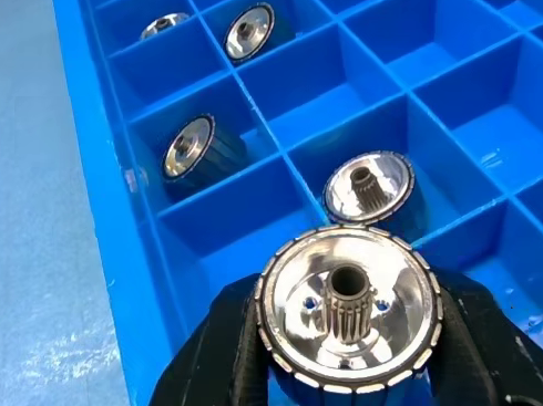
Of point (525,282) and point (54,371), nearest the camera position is point (525,282).
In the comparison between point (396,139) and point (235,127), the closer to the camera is point (396,139).
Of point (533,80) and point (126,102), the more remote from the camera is point (126,102).
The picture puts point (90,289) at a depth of 19.8cm.
